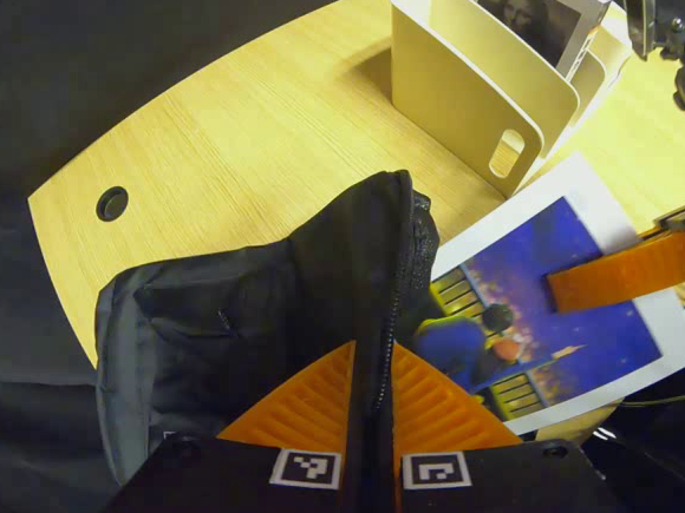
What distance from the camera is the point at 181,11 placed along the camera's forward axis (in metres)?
0.349

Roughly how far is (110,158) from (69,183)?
0.254ft

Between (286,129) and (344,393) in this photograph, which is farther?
(286,129)

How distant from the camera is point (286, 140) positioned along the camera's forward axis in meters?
0.429

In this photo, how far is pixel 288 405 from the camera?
104 millimetres

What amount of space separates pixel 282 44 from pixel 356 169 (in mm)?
266

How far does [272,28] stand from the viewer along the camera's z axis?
1.540 ft

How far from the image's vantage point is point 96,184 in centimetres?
41.7

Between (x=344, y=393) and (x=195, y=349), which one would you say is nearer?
(x=344, y=393)

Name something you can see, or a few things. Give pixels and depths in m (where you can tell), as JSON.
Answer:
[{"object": "cream bookshelf", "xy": [464, 87], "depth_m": 0.300}, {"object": "blue picture cover", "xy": [597, 348]}, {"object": "black schoolbag", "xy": [229, 311], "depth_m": 0.329}, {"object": "portrait-cover book", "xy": [535, 11], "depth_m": 0.262}, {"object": "wooden table", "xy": [276, 124], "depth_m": 0.434}]

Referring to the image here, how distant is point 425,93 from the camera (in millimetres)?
358

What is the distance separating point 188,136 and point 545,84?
0.422 meters

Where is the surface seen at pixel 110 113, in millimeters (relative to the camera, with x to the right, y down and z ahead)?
(-335, -211, 425)

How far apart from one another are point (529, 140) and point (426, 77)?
0.130 m

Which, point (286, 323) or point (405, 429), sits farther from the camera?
point (286, 323)

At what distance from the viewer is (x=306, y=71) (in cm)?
45.4

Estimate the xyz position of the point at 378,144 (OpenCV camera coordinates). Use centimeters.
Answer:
(4.2, -14.9, 42.4)

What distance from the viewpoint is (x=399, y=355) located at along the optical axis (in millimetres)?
130
